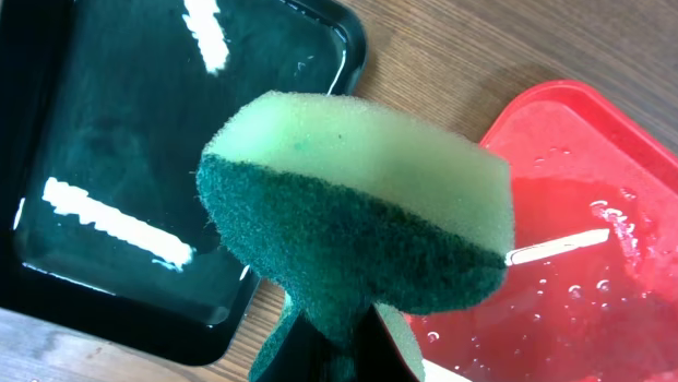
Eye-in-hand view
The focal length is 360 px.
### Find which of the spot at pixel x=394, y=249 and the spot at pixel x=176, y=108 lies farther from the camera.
the spot at pixel x=176, y=108

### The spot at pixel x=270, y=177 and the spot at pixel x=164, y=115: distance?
approximately 20.8 centimetres

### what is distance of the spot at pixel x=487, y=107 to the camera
approximately 26.0 centimetres

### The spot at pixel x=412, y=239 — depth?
approximately 7.4 centimetres

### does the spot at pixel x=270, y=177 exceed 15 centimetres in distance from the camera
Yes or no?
no

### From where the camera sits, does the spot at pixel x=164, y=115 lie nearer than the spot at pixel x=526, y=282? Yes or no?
yes

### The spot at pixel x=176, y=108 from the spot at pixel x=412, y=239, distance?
approximately 22.1 centimetres

